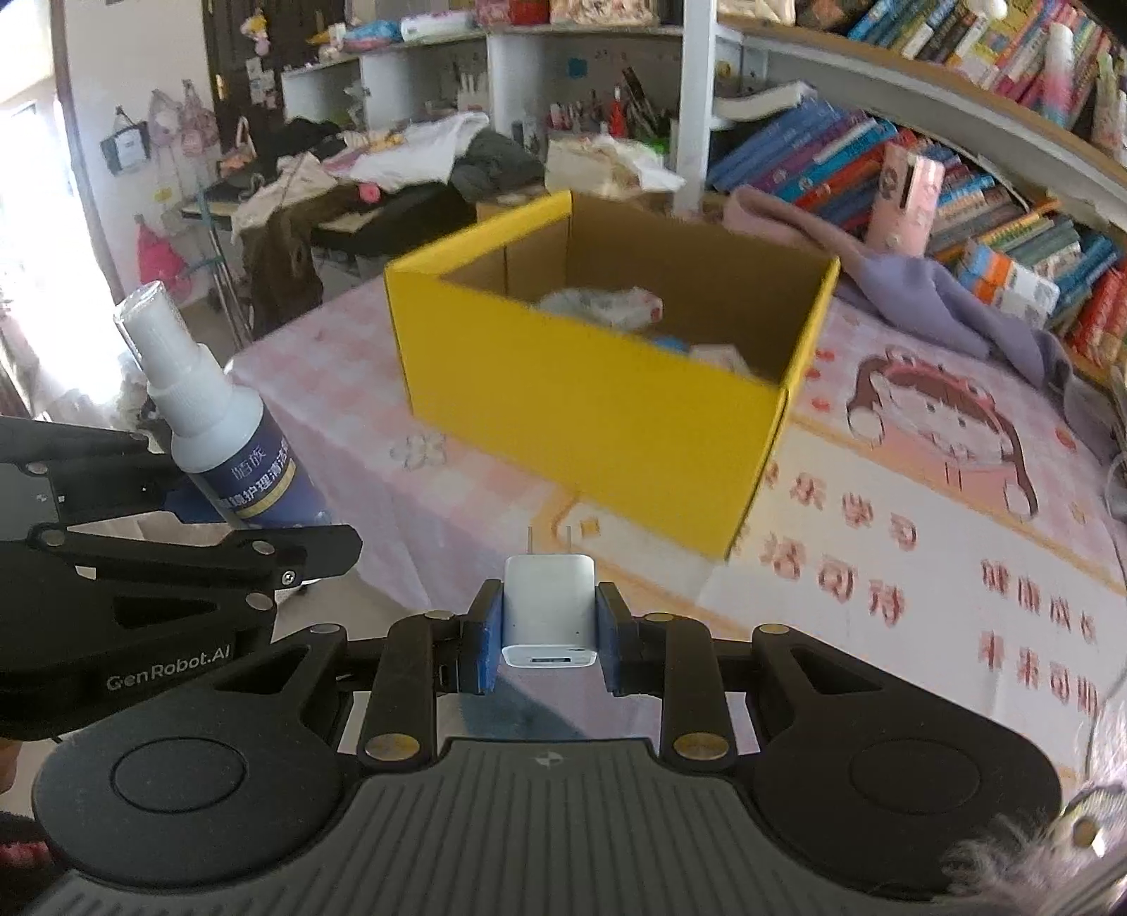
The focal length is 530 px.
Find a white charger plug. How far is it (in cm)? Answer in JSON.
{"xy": [549, 610], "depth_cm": 13.1}
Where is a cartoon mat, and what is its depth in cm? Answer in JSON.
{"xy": [930, 492], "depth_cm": 31.6}
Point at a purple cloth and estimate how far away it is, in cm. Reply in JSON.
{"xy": [917, 290], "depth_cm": 45.9}
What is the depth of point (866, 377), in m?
0.42
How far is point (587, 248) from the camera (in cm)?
43.5
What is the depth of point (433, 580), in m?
0.37
